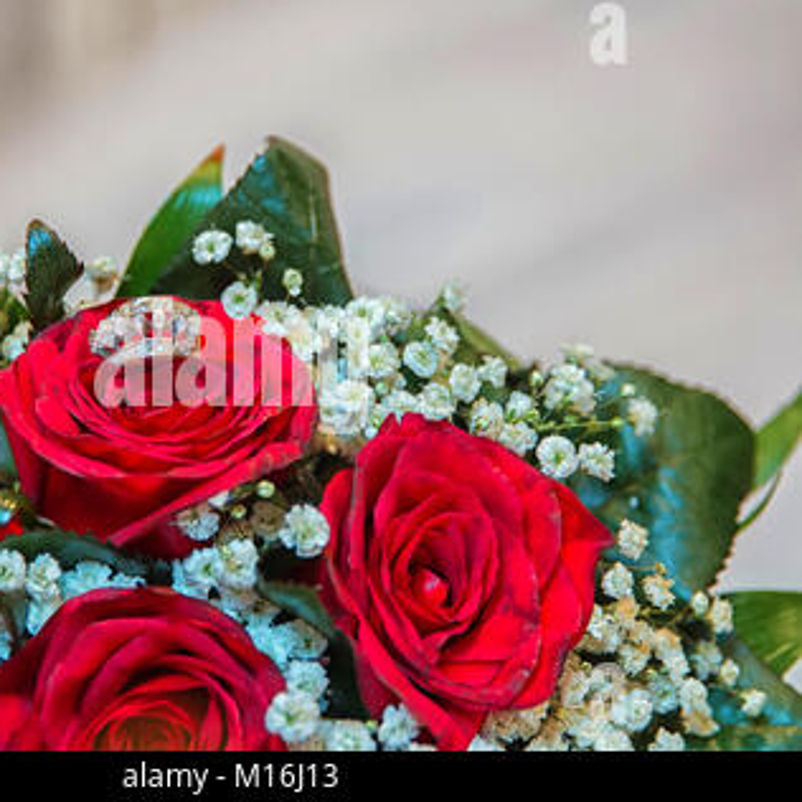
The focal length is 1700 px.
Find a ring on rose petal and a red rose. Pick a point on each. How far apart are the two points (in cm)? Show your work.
Ring on rose petal: at (148, 331), depth ≈ 32.1 cm
Red rose: at (455, 574), depth ≈ 31.3 cm
Difference in the image plane ≈ 7.3 cm
Depth difference = 32.1 − 31.3 = 0.8 cm
Straight-line distance = √(difference in the image plane² + depth difference²) = √(7.3² + 0.8²) = 7.3 cm
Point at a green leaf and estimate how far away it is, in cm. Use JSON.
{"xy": [678, 480], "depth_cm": 37.7}
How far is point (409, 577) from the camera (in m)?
0.312
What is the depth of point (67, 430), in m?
0.308
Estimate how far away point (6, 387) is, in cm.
31.5
